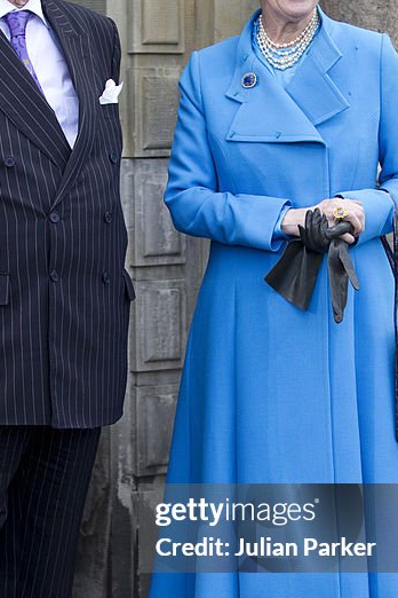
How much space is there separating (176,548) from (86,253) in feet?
2.49

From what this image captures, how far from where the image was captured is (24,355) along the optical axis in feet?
14.6

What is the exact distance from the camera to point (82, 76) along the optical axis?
4.60 m

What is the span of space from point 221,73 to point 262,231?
1.39 feet

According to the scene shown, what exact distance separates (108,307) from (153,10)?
187 centimetres

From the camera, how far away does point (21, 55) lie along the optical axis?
14.9 ft

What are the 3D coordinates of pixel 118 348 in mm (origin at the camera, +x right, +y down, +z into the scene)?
(-178, 110, 4645)

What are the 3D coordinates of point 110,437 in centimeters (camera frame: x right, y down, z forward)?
(-26, 41, 626)

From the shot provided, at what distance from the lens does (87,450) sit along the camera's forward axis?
471cm

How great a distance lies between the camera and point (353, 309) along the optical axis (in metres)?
4.77

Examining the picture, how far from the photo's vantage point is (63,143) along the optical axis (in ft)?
14.7

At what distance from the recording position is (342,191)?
475cm

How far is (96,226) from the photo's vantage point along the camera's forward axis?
4.54m

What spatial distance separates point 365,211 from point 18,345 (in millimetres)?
839

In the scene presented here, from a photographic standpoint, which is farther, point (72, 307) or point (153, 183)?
point (153, 183)

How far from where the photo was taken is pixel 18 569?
471 cm

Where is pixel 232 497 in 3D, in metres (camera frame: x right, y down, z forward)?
(0.08, 0.45, 4.77)

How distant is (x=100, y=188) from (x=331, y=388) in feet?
2.27

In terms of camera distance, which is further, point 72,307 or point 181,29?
point 181,29

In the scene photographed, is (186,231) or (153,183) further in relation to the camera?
(153,183)

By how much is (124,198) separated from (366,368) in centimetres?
164
